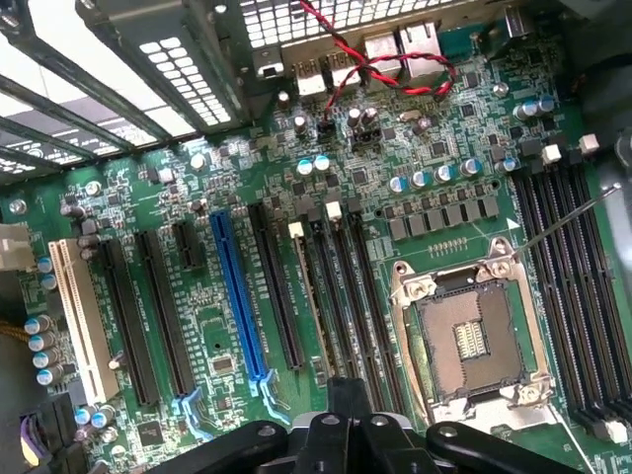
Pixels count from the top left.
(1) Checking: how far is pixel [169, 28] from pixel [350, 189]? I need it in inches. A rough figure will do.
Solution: About 5 in.
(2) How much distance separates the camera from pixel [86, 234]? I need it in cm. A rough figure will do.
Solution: About 21 cm.
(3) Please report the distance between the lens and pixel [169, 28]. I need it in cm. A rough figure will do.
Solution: About 11 cm.
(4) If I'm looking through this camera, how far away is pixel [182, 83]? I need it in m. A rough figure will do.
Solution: About 0.15 m.
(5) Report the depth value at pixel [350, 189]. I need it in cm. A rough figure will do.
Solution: About 21 cm.
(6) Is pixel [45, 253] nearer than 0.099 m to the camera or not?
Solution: No.
